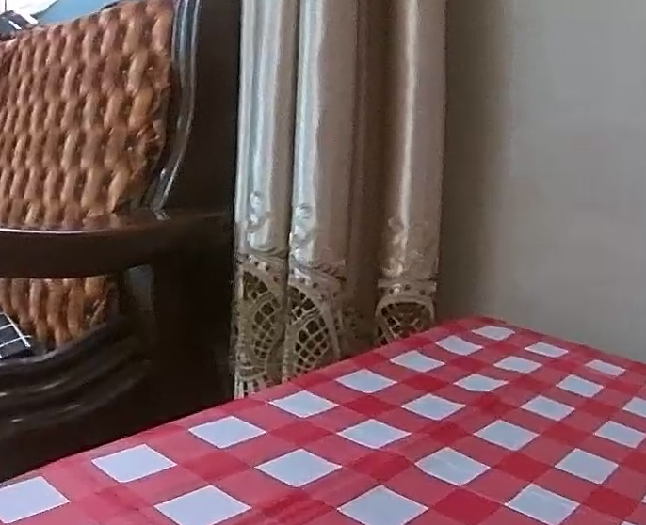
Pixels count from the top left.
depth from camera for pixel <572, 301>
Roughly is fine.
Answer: 65 cm
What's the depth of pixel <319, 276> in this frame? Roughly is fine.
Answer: 65 cm
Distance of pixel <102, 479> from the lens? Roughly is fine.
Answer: 31 cm
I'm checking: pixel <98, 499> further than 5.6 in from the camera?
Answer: yes
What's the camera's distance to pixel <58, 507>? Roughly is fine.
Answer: 28 cm
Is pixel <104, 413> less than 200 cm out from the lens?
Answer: yes
